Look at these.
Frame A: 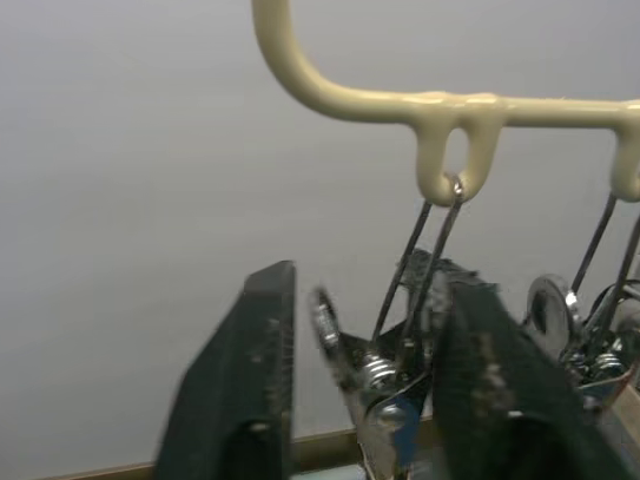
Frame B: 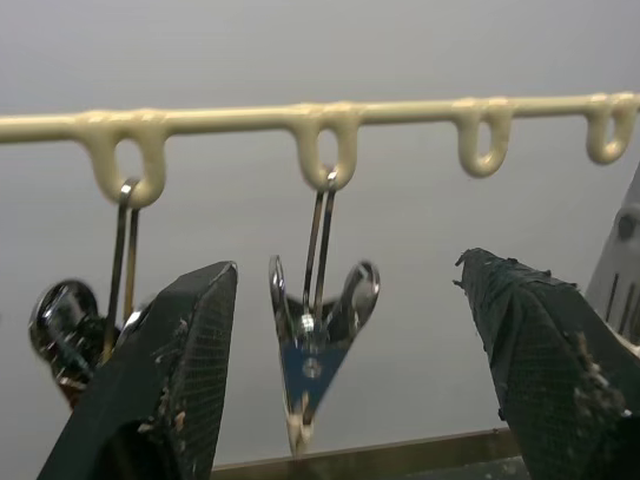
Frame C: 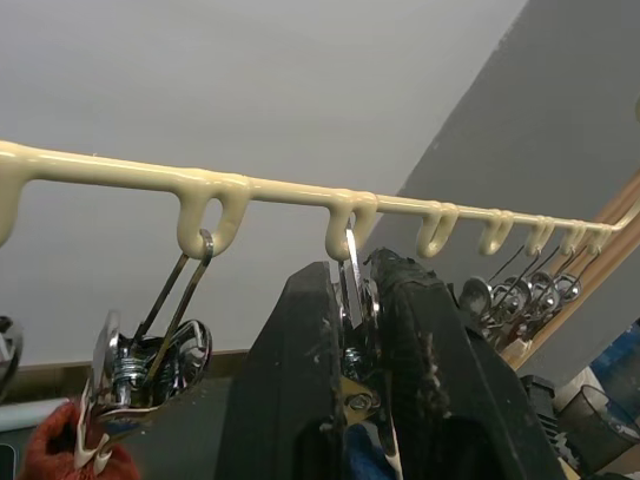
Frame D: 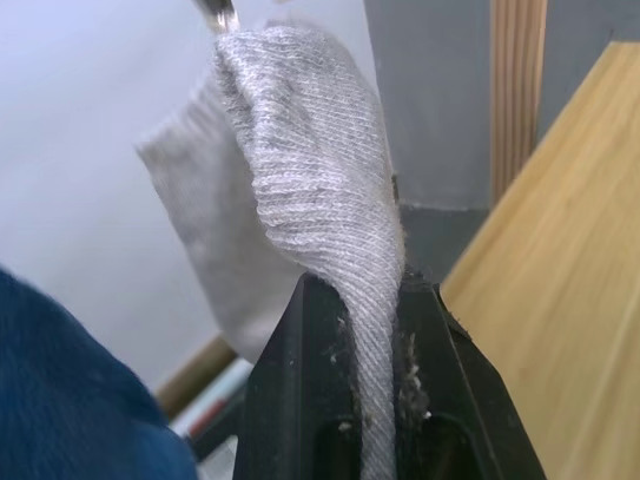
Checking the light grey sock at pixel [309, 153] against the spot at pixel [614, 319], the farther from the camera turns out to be the spot at pixel [614, 319].
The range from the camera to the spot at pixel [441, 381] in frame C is 0.06 m.
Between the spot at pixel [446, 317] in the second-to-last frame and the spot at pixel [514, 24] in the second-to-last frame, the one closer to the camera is the spot at pixel [446, 317] in the second-to-last frame.
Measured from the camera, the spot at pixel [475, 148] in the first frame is 0.09 m away.
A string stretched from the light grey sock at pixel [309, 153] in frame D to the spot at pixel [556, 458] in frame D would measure 0.18 m.
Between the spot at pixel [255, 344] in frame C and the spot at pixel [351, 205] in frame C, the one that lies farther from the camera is the spot at pixel [351, 205] in frame C.
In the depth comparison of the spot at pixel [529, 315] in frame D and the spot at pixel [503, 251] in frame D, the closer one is the spot at pixel [529, 315] in frame D.
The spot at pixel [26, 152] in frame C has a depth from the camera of 0.08 m.
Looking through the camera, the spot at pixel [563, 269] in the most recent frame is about 0.26 m away.
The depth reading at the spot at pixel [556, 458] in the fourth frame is 0.19 m.
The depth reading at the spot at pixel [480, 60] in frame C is 1.01 m.
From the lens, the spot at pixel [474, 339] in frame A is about 0.07 m away.
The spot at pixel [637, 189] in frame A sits 0.11 m from the camera.
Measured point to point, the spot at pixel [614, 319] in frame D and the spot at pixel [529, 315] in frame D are 0.04 m apart.
